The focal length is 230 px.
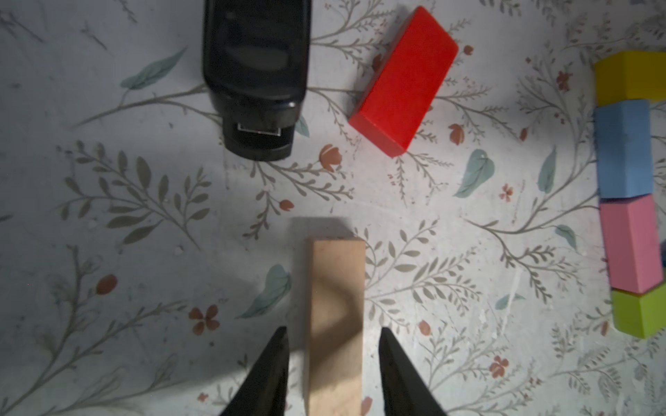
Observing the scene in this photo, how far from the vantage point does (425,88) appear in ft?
0.364

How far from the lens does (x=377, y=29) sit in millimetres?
119

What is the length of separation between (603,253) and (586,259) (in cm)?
1.8

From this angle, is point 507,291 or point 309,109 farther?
point 507,291

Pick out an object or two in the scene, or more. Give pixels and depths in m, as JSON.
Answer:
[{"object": "black stapler", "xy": [256, 72], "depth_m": 0.061}, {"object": "plain wooden block", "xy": [334, 317], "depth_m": 0.101}]

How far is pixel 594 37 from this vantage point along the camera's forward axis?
16.4 cm

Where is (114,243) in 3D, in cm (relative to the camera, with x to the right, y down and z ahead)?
(-8.5, 1.3, 9.1)

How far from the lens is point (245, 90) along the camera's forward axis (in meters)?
0.061

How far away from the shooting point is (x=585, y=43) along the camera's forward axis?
16.2 cm

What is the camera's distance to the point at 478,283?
0.456 feet

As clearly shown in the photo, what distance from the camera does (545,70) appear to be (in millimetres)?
152

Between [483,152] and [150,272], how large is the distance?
17.8 cm

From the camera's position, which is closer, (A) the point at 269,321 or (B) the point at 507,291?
(A) the point at 269,321

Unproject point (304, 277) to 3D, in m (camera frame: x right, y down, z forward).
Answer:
(-0.013, 0.031, 0.111)

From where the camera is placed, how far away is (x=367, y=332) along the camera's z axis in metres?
0.120

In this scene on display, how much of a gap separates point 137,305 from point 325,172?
94mm

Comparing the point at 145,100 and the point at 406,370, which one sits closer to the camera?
the point at 406,370

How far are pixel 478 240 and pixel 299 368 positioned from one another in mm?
119
